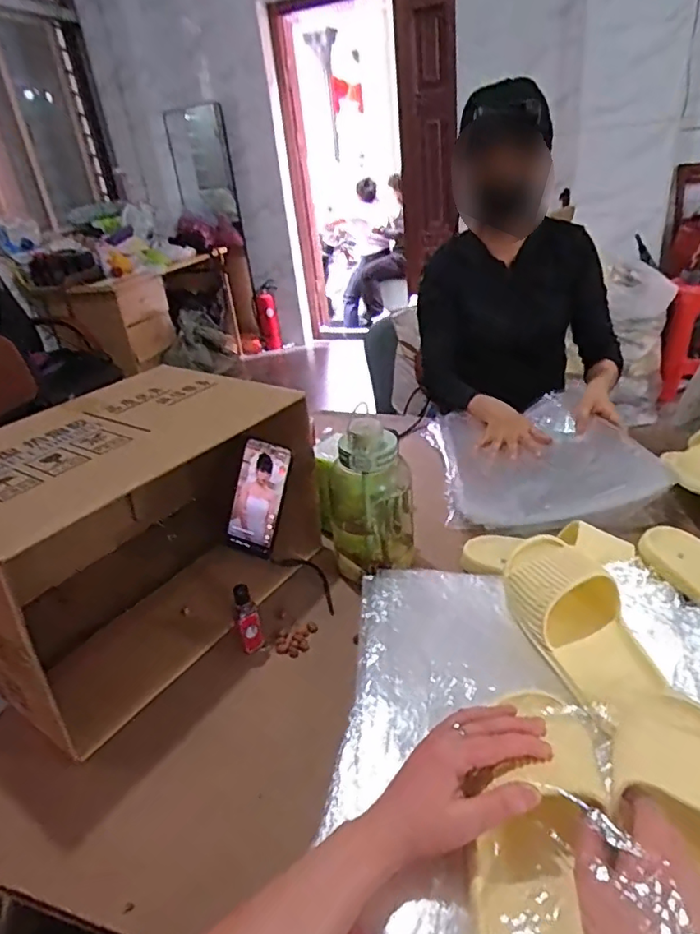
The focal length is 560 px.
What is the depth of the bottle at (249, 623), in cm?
64.7
